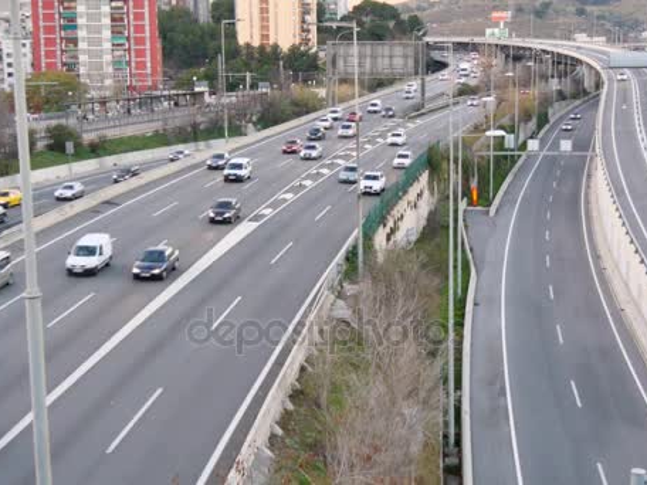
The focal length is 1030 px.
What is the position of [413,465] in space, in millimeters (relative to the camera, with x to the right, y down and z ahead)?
(1819, 4512, 20870)

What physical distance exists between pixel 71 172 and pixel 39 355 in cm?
6071

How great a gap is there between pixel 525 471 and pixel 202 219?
827 inches

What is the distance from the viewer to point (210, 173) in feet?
179

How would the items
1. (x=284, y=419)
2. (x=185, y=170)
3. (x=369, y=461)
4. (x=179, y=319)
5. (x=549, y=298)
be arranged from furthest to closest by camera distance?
1. (x=185, y=170)
2. (x=549, y=298)
3. (x=179, y=319)
4. (x=284, y=419)
5. (x=369, y=461)

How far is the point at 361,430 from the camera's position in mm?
19561

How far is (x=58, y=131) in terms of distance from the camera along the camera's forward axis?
2967 inches

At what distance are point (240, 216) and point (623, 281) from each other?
1649 cm

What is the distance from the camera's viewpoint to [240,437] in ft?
68.6

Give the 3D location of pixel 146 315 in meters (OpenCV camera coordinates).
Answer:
(-5.04, 2.08, 29.48)

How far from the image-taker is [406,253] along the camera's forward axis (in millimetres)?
38273

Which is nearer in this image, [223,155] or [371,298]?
[371,298]

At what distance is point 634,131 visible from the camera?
258ft

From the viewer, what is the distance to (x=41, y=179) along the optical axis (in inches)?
2627

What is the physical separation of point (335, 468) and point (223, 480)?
230 centimetres

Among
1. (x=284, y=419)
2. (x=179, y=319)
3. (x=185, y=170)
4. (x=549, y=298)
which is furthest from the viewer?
(x=185, y=170)

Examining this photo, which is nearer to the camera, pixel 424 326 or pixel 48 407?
pixel 48 407

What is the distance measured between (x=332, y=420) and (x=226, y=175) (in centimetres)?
3165

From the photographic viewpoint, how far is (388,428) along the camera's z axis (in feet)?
65.2

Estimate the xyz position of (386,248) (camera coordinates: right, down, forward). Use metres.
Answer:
(2.42, 0.24, 39.65)

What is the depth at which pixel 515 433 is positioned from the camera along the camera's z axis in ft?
93.8

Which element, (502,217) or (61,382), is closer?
(61,382)

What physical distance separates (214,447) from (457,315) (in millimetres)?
21120
